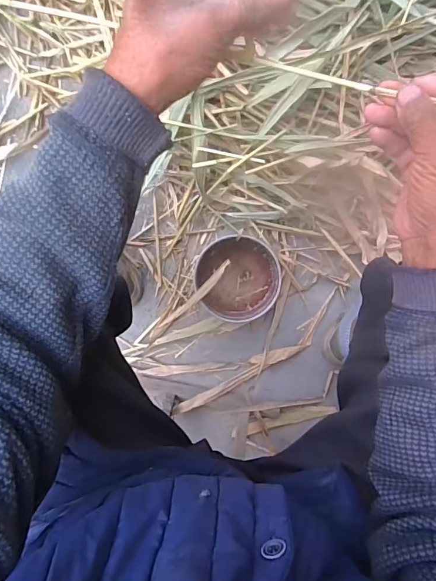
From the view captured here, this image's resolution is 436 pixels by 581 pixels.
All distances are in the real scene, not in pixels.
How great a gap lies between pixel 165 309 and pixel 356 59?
56.5 cm

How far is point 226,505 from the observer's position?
0.269m

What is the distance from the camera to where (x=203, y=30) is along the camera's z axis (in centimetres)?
23.6

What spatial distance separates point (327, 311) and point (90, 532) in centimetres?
67.7

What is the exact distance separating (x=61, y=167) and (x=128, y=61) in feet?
0.248

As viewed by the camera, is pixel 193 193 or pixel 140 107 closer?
pixel 140 107

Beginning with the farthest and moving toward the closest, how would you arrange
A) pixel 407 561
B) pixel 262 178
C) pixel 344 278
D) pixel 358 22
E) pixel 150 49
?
pixel 344 278 > pixel 262 178 > pixel 358 22 > pixel 407 561 > pixel 150 49

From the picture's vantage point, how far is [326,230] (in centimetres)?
76.8

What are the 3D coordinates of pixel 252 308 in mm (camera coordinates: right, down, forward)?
(68, 34, 791)

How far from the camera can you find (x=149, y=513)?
0.253m

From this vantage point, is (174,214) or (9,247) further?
(174,214)

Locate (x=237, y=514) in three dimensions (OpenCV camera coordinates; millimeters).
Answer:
(13, 144, 266)

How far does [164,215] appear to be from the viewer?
0.808 m

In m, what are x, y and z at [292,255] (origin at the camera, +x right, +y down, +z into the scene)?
(0.150, -0.071, 0.807)

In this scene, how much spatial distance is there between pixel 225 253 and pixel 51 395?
1.773ft

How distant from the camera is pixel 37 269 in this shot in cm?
26.8

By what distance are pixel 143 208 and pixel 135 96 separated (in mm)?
577

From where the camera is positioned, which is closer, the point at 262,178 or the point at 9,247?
the point at 9,247

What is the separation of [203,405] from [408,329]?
0.610 meters

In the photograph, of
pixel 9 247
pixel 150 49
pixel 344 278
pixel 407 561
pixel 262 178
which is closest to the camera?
pixel 150 49

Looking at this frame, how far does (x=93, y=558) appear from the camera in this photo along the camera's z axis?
21.4 centimetres

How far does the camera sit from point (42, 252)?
0.882 ft

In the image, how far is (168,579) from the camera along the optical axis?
0.209 metres
